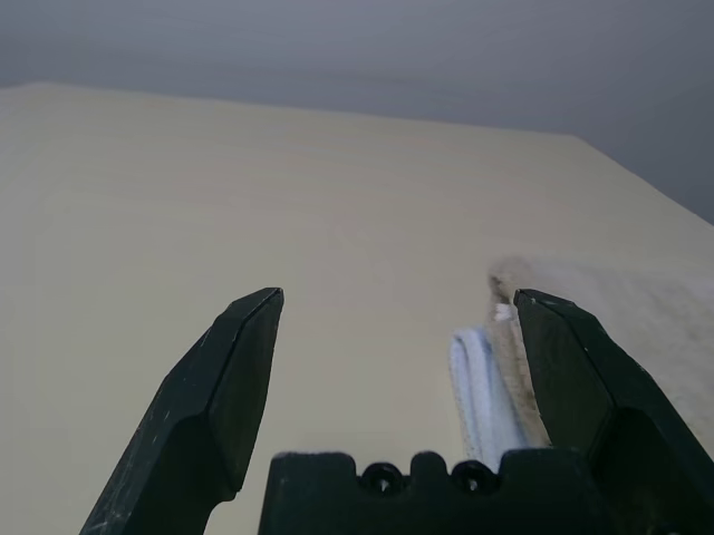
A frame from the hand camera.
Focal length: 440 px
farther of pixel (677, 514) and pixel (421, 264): Pixel (421, 264).
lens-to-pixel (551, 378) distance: 4.0 inches.
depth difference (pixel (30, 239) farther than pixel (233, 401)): 9.8 inches.
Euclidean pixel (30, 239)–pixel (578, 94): 37.1 inches.
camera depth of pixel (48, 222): 14.3 inches.
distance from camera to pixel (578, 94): 34.0 inches.
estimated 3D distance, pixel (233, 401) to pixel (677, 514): 3.1 inches.
